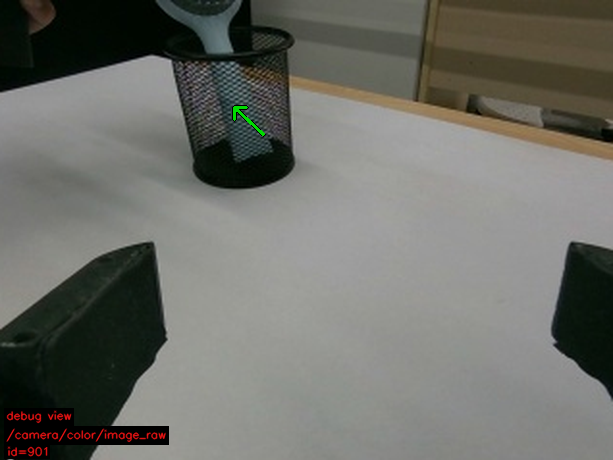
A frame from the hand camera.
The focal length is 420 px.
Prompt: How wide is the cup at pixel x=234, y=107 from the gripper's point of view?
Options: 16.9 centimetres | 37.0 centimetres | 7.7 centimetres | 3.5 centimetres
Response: 7.7 centimetres

